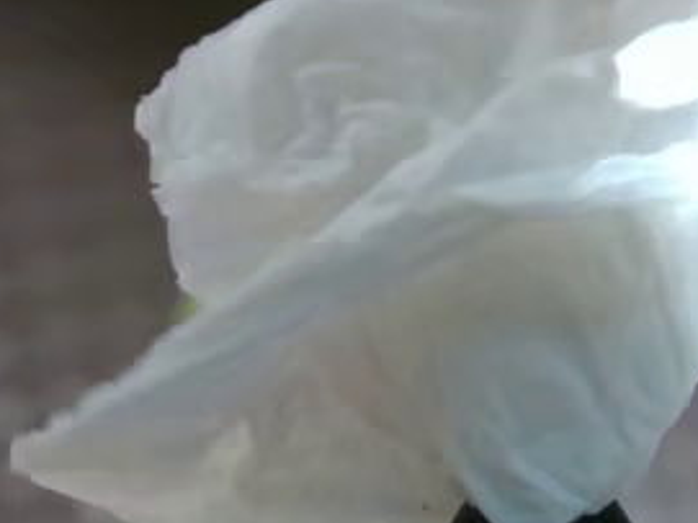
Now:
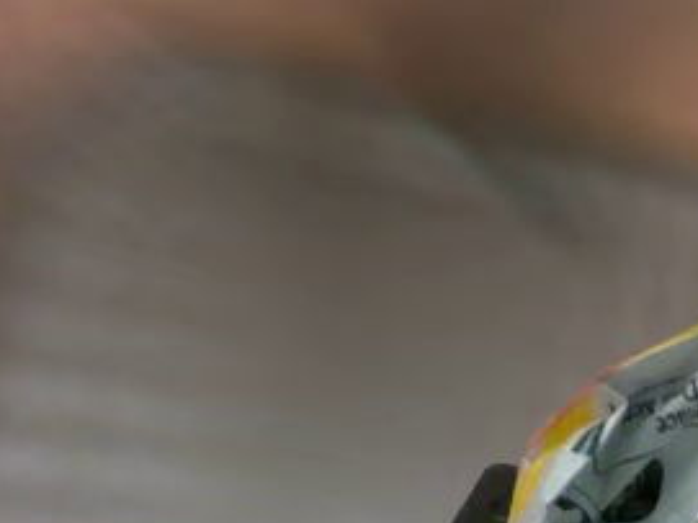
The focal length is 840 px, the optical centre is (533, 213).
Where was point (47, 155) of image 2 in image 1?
out of view
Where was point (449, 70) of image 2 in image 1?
out of view
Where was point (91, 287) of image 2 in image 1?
out of view
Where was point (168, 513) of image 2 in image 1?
out of view
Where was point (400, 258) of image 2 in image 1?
[95, 81]
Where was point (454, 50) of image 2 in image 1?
out of view
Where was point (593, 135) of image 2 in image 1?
out of view
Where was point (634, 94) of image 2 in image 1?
out of view
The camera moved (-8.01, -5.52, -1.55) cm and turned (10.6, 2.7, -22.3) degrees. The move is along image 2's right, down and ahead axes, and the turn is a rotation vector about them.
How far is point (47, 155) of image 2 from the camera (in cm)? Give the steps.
Same point in image 1: out of view, so can't triangulate
Estimated depth: about 22.9 cm
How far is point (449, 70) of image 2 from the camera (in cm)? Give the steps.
Same point in image 1: out of view, so can't triangulate
Estimated depth: about 26.8 cm
